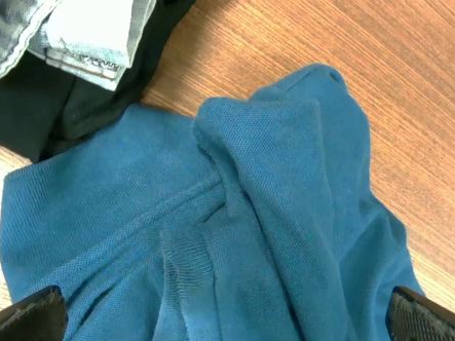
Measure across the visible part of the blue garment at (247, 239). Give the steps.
Actual span ~ 22.1 cm
Edges: (11, 293), (385, 209)
Apparent span = sqrt((385 - 11)**2 + (293 - 209)**2) = 383 px
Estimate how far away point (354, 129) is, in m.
0.214
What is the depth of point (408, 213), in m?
0.269
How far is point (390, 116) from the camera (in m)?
0.273
